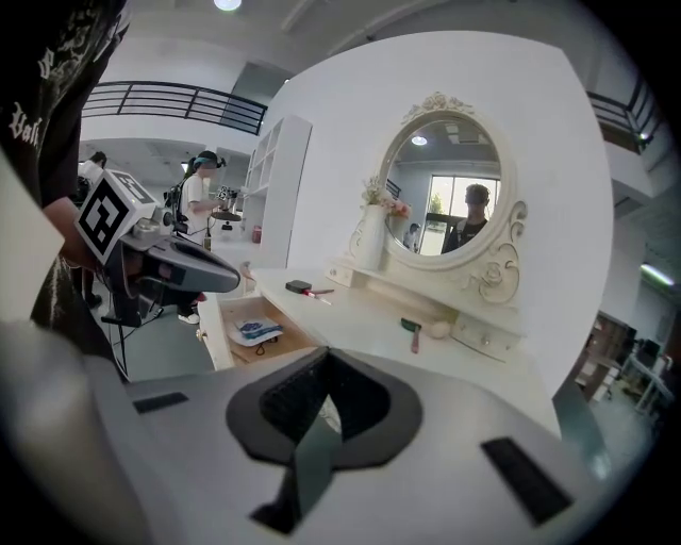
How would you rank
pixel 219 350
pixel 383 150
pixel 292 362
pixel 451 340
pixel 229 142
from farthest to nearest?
pixel 229 142
pixel 383 150
pixel 451 340
pixel 219 350
pixel 292 362

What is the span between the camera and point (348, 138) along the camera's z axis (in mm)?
777

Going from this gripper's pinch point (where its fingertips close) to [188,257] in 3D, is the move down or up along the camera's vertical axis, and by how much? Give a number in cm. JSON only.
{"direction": "up", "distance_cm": 7.0}

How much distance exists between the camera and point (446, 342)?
1.090 feet

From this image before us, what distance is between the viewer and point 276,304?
17.15 inches

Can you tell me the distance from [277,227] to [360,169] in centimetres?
77.8

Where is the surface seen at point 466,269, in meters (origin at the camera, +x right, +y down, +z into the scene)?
(0.420, -0.007, 0.414)

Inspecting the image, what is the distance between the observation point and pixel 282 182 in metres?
1.13

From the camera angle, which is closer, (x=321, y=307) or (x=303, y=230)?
(x=321, y=307)

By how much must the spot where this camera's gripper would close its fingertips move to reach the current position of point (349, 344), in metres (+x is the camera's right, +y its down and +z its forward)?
(0.042, 0.089, 0.191)

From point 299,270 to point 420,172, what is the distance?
0.68 metres

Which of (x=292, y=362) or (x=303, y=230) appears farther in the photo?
(x=303, y=230)

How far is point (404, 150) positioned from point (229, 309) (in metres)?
0.92

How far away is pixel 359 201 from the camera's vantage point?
737mm

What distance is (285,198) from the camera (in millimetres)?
1187

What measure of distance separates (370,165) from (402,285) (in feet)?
1.92

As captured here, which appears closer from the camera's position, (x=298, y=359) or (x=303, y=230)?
(x=298, y=359)

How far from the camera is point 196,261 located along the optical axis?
149 millimetres

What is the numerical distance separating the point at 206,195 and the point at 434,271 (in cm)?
158.1

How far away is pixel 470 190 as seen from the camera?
0.40 metres

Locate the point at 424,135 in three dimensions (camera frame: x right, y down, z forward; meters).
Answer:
(0.379, -0.562, 0.487)

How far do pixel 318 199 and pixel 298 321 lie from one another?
88.7cm

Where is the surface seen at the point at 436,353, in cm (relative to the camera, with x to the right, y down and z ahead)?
(22.6, 17.6, 28.8)

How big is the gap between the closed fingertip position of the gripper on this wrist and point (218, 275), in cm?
14.4

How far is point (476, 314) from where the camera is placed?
0.31 meters

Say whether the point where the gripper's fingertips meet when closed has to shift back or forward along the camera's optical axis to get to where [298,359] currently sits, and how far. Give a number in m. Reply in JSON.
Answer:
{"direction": "back", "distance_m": 0.020}

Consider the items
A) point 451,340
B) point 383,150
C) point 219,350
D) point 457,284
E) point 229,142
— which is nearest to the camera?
point 219,350
